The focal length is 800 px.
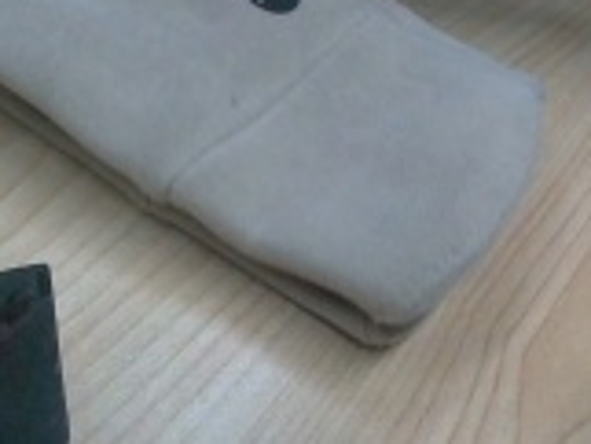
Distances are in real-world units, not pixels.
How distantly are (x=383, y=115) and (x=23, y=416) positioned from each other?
0.118 meters

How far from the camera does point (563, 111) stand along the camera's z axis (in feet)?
0.710

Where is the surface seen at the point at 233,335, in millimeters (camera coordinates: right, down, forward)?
(-12, 22, 152)

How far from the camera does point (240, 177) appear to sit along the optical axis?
0.544ft

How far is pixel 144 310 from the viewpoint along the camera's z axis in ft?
0.510

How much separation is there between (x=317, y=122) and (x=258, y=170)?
19 mm

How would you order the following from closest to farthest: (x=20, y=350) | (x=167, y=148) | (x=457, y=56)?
(x=20, y=350)
(x=167, y=148)
(x=457, y=56)

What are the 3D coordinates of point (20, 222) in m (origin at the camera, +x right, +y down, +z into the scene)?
(-0.056, 0.000, 0.170)

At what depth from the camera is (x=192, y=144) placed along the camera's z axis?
0.170 meters

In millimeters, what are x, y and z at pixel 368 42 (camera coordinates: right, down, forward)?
(18, -42, 191)

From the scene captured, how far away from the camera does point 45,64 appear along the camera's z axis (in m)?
0.178

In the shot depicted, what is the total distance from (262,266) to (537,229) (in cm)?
6.6

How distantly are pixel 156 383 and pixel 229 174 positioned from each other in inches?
1.83

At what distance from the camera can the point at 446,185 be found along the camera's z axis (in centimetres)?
16.8

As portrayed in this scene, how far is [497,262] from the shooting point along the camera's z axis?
0.173 meters

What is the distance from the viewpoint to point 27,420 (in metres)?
0.079

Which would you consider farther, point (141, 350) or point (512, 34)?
point (512, 34)

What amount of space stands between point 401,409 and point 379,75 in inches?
3.15

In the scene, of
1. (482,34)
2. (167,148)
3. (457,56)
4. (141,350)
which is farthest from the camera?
(482,34)

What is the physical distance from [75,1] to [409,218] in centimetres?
9.0

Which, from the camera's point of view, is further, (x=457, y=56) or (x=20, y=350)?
(x=457, y=56)

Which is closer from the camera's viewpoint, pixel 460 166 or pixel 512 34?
pixel 460 166

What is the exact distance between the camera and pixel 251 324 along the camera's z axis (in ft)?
0.507
